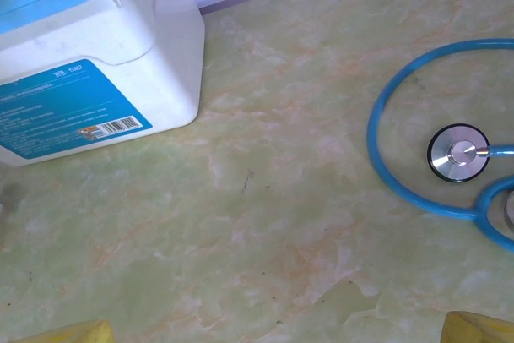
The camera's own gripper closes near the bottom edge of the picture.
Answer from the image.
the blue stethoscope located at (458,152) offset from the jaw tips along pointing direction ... 17.4 centimeters
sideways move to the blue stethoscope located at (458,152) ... right by 14.2 centimeters
